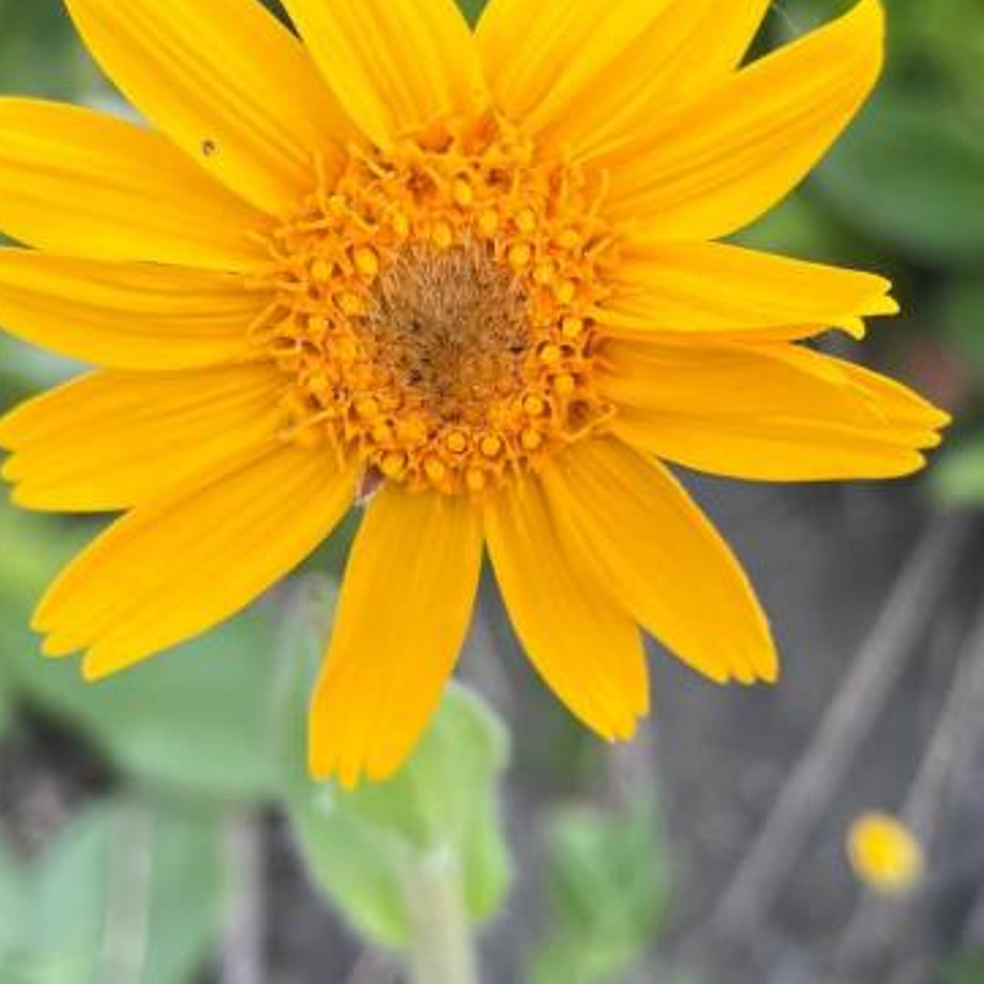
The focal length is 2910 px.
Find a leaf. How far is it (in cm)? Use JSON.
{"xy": [411, 824], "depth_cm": 20.6}
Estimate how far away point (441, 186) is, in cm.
19.3
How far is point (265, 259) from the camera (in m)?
0.196
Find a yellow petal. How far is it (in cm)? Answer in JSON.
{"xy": [765, 411], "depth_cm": 18.8}
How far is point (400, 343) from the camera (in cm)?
19.6
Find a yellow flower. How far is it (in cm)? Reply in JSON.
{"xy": [425, 289], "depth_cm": 19.5}
